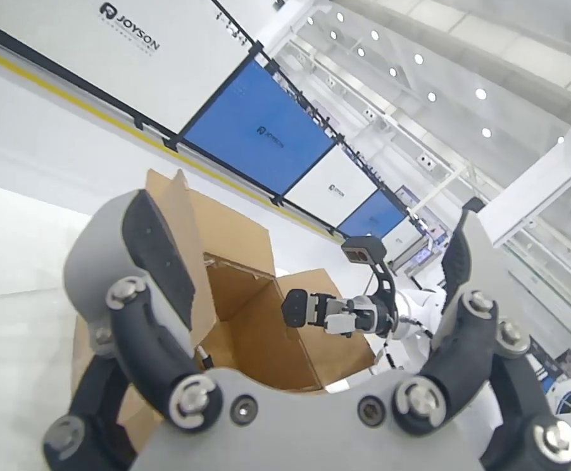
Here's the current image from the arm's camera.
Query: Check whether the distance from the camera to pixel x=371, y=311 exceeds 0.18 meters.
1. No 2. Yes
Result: 2
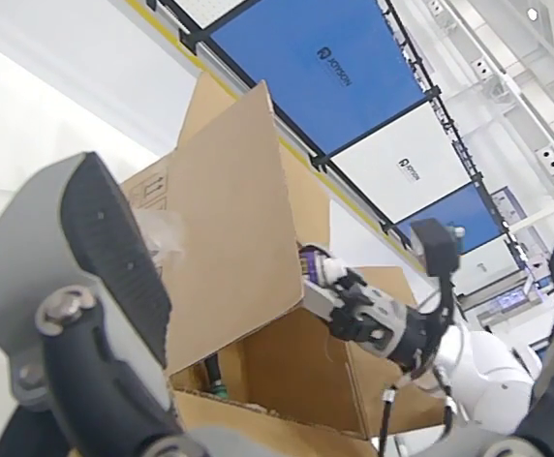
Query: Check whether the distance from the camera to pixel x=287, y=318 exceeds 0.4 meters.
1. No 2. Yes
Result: 2
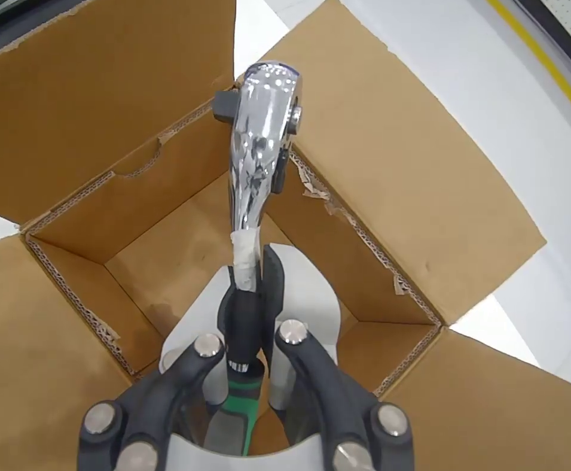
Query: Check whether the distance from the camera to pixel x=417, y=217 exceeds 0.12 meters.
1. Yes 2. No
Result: 1
